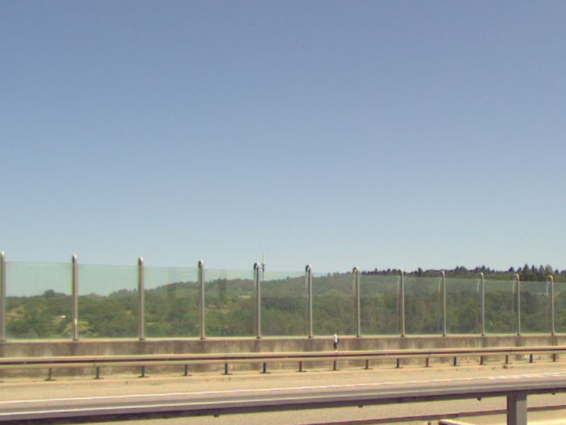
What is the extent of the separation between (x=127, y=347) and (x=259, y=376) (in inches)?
184

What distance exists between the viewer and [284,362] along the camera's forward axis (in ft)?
82.2

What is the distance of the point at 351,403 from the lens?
1289cm

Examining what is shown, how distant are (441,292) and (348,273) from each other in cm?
418

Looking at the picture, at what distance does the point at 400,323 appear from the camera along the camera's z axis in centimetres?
2746

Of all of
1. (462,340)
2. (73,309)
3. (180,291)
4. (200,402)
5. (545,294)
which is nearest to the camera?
(200,402)

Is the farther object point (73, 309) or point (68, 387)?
point (73, 309)

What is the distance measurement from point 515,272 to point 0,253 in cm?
2001

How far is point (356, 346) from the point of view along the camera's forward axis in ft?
82.2

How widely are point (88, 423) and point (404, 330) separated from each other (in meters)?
18.6

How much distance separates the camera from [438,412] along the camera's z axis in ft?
37.4

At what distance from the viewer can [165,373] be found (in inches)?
851

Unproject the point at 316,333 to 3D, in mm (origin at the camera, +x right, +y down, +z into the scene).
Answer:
(1199, 4160, 25697)

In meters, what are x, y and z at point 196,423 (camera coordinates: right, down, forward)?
(-1.26, 2.97, 10.52)

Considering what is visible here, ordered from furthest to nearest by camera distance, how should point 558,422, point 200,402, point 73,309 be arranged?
point 73,309
point 200,402
point 558,422

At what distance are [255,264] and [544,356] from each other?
42.1 feet

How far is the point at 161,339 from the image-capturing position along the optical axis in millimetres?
23420

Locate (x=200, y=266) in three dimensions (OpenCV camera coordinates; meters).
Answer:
(-2.68, 1.74, 24.37)

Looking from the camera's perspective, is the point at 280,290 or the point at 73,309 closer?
the point at 73,309

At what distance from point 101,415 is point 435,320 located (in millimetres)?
19278

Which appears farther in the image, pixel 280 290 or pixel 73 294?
pixel 280 290

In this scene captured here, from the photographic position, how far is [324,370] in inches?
931

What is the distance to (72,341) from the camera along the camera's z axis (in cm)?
2226
